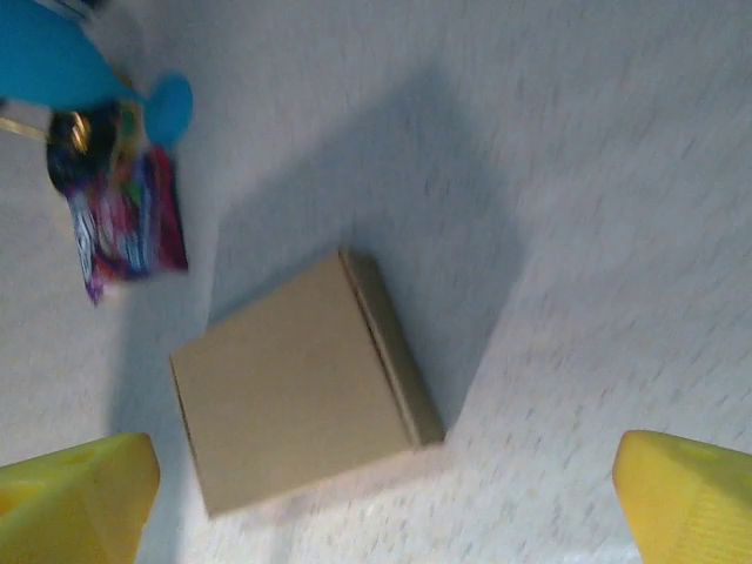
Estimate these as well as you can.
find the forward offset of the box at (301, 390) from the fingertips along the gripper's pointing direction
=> 0.185 meters
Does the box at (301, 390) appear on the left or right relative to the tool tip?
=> left
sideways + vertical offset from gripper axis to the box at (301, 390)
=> left: 0.055 meters, then down: 0.133 meters
